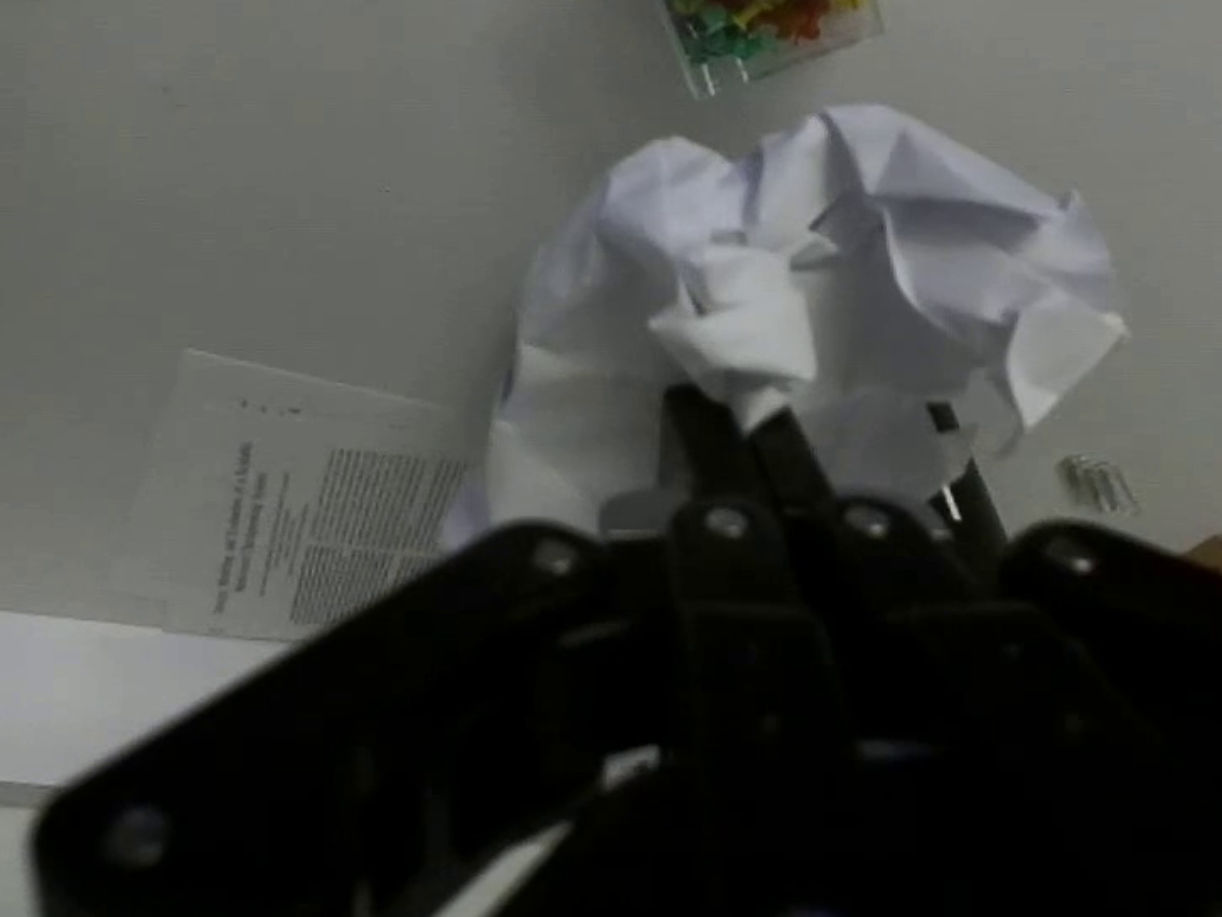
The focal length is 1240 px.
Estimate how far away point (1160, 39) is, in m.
0.451
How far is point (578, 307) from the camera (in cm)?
17.5
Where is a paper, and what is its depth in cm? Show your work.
Position in the image: (848, 278)
Opposite edges: (517, 338), (1113, 280)
Apparent span = √((1113 − 517)² + (338 − 280)²) = 599 px
True span ≈ 8.1 cm
Depth = focal length × true span ÷ apparent span = 1240 × 8.1 ÷ 599 = 16.8 cm
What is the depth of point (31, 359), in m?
0.558
